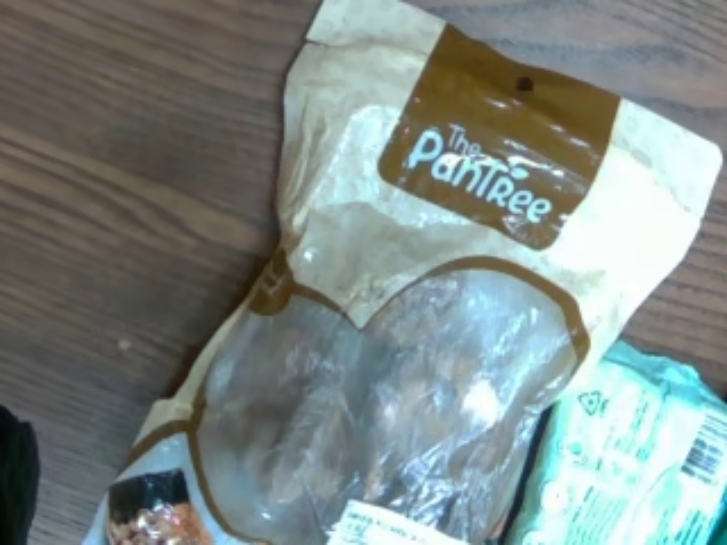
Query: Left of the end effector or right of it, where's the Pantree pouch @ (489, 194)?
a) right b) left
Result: a) right
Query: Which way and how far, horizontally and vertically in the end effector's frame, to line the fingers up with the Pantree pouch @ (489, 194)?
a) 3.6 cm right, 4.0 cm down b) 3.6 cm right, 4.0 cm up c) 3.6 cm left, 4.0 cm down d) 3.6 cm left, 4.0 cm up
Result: a) 3.6 cm right, 4.0 cm down
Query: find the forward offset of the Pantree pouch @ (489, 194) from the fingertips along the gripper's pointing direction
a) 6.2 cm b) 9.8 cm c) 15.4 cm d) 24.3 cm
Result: c) 15.4 cm
